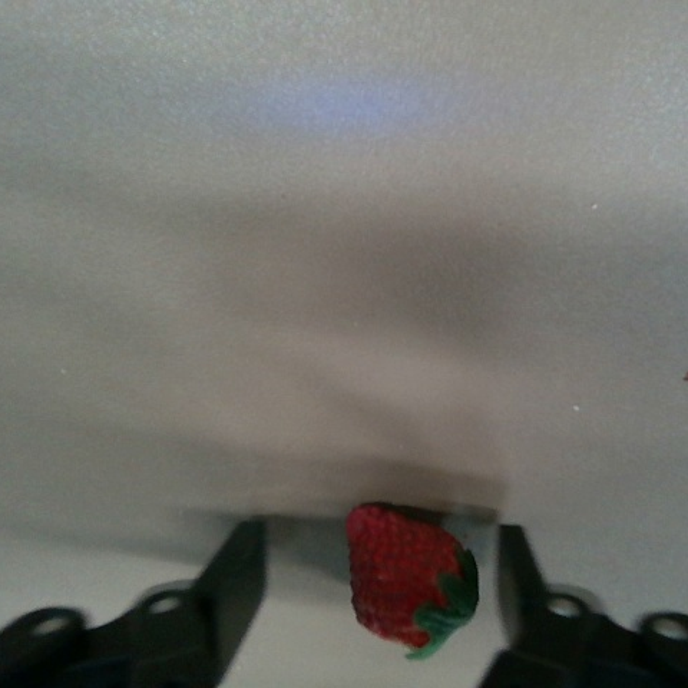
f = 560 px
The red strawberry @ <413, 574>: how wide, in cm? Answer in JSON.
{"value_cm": 3.6}
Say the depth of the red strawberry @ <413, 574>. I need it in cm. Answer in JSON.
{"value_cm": 13.2}
